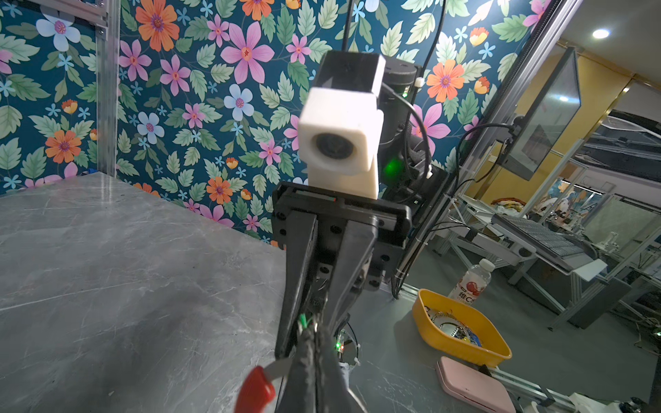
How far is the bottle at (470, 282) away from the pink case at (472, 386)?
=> 309 mm
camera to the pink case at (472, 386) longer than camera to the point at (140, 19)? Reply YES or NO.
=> NO
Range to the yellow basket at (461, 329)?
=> Its depth is about 680 mm.
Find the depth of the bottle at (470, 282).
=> I'd estimate 744 mm.
